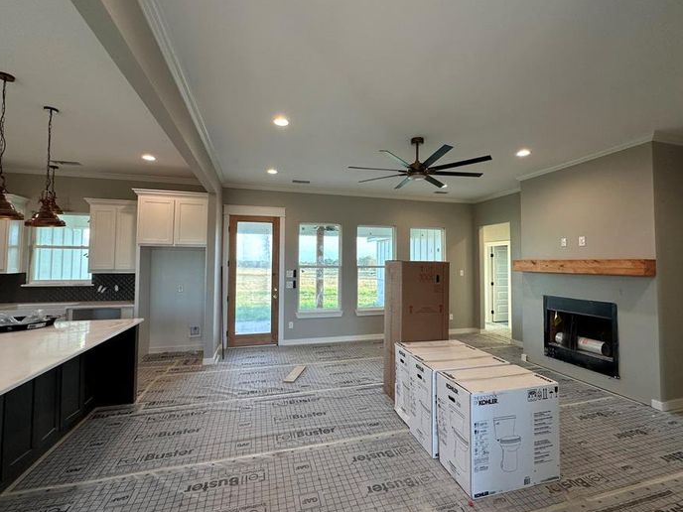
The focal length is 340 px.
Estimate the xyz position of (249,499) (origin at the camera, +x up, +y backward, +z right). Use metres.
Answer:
(-1.50, -2.13, -0.56)

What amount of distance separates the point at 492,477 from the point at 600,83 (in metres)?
2.84

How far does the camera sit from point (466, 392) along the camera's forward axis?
2.08 m

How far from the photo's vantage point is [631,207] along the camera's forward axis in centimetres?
343

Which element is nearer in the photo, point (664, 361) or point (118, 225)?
point (664, 361)

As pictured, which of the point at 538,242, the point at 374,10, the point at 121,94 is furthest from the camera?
the point at 538,242

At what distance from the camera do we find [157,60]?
2.04 m

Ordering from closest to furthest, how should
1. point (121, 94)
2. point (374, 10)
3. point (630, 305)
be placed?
point (374, 10) → point (121, 94) → point (630, 305)

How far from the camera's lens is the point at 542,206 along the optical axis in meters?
4.51

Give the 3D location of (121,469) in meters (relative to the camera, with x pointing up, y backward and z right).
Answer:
(-1.50, -2.44, -1.54)

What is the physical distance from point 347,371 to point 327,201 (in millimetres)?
2914

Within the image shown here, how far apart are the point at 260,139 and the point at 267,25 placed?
176cm

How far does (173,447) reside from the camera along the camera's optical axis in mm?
2719

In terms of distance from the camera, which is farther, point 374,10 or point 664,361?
point 664,361

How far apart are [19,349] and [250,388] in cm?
209

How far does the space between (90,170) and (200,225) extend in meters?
1.72

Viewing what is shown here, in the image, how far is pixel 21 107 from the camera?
2.99 meters

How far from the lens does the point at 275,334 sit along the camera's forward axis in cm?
569

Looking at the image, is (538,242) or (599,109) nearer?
(599,109)

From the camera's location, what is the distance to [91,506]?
2104 mm

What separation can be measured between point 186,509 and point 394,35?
308 cm

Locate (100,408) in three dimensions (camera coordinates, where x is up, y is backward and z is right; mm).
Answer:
(-1473, -3367, -2330)

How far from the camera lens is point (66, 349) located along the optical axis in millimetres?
2343
